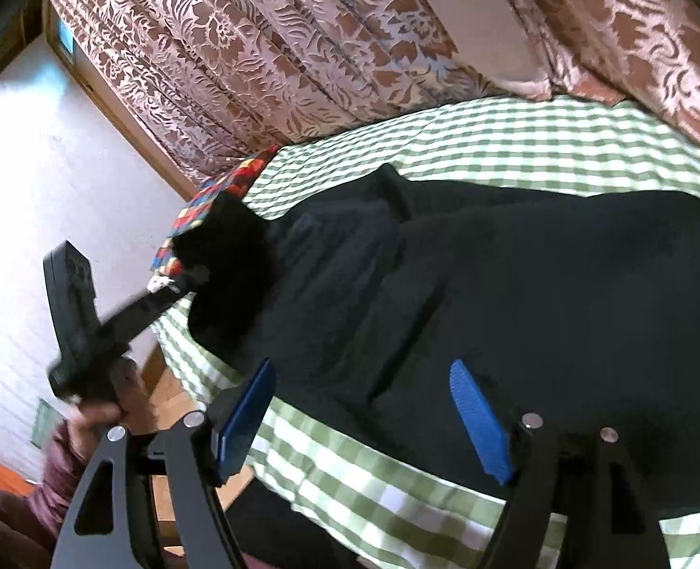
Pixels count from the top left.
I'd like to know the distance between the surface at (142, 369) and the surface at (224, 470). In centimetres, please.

Estimated: 213.9 centimetres.

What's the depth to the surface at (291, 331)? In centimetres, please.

It's 25.0 centimetres away.

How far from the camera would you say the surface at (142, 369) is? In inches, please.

About 62.3 inches.

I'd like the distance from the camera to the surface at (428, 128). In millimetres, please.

Roughly 390 millimetres from the viewpoint.

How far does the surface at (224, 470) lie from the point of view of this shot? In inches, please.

The camera is 2.4 inches from the surface at (224, 470).

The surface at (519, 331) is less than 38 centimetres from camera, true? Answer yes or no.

Yes

